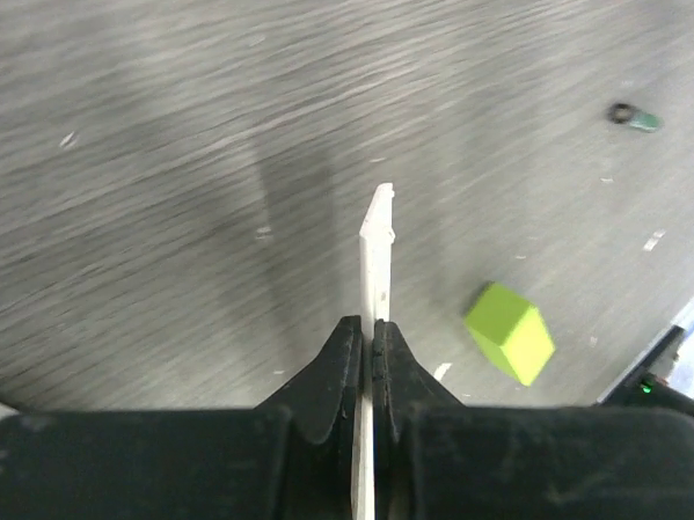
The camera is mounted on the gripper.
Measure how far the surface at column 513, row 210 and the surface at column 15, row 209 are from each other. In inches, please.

7 inches.

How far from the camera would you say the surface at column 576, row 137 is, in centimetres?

23 centimetres.

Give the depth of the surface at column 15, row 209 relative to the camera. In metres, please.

0.11 metres.

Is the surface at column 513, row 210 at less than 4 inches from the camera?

No.

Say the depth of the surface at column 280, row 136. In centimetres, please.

14 centimetres.

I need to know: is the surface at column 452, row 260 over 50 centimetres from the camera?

No.

